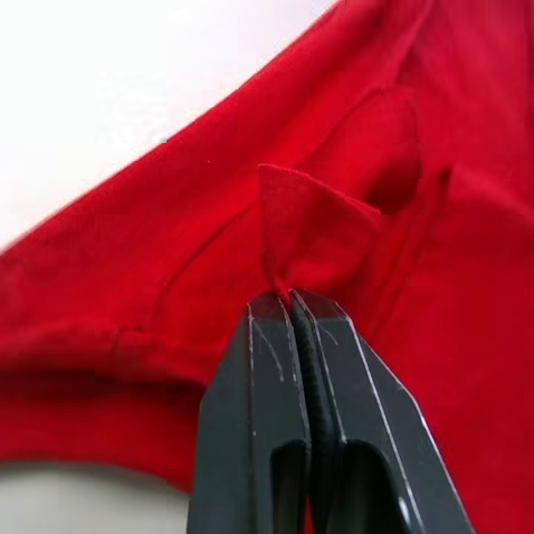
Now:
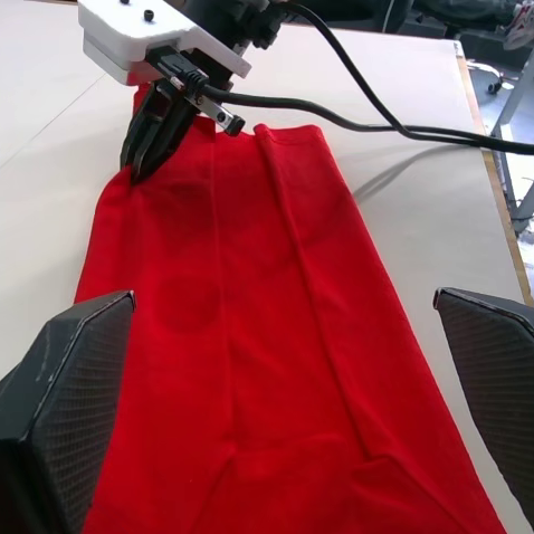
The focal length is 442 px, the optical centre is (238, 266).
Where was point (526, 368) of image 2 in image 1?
on the gripper
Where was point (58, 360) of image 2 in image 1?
on the gripper
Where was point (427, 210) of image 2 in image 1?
out of view
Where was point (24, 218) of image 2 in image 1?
out of view
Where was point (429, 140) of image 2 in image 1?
out of view
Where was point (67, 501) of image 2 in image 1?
on the gripper
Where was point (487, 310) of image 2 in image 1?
on the gripper
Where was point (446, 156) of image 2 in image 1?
out of view
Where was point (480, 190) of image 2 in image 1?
out of view
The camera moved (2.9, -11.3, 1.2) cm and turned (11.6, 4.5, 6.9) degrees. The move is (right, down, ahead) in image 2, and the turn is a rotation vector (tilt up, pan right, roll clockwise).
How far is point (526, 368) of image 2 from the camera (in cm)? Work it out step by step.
Same point in image 1: it moves with the camera, so can't triangulate
Estimated depth ≈ 6.9 cm
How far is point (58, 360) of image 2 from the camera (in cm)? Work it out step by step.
Same point in image 1: it moves with the camera, so can't triangulate
Estimated depth ≈ 6.5 cm
